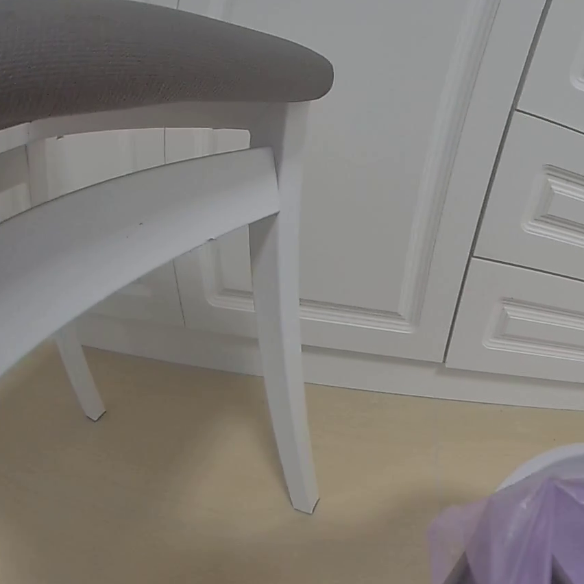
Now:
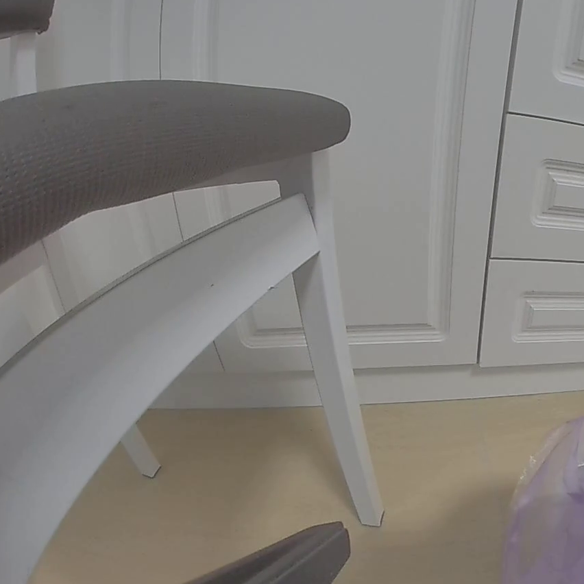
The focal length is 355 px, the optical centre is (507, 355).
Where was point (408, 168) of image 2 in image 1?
[404, 149]
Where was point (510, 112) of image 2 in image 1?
[518, 110]
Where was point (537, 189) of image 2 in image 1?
[532, 194]
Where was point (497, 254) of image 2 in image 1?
[481, 254]
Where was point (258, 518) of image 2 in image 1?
[191, 483]
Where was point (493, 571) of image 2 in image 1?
[421, 580]
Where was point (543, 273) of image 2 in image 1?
[526, 282]
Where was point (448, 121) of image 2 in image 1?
[453, 108]
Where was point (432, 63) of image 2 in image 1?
[448, 46]
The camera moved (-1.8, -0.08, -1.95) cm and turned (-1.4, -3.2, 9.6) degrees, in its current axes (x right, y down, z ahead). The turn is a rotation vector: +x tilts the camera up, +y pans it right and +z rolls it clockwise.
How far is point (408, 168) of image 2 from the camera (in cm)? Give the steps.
Match in image 1: (404, 149)
Lens distortion: too large to triangulate
Depth by eye ≈ 37.2 cm
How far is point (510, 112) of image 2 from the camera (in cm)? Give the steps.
Match in image 1: (518, 110)
Lens distortion: too large to triangulate
Depth by eye ≈ 36.0 cm
